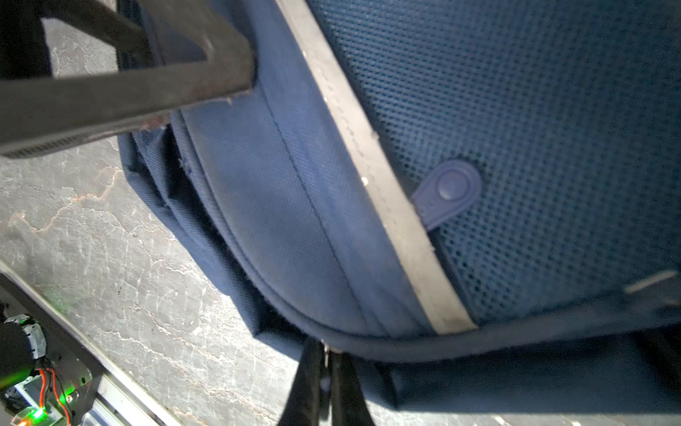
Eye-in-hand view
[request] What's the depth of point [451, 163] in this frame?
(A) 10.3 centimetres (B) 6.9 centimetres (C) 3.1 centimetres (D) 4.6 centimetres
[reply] (B) 6.9 centimetres
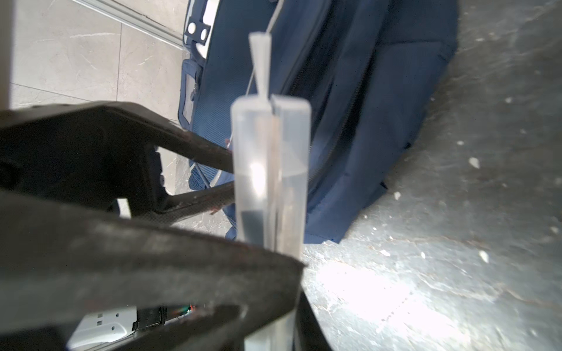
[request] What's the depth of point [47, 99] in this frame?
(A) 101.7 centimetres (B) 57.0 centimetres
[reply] (B) 57.0 centimetres
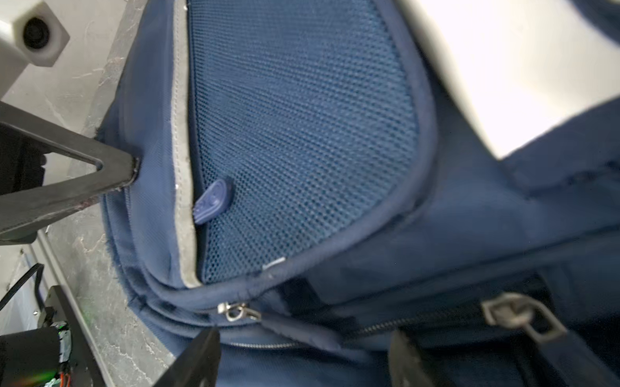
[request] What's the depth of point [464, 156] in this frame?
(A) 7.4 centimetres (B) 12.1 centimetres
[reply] (A) 7.4 centimetres
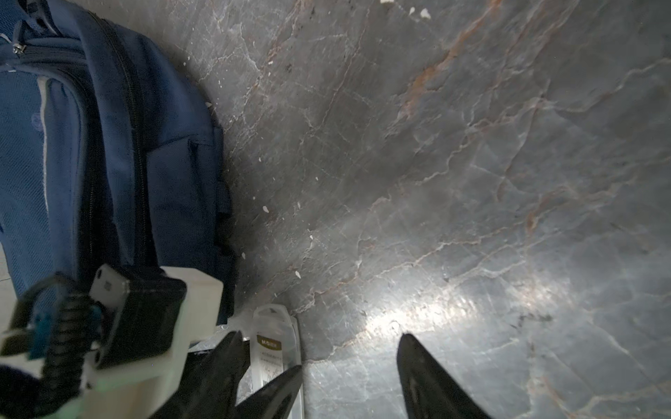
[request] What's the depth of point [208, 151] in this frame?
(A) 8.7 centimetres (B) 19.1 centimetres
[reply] (B) 19.1 centimetres
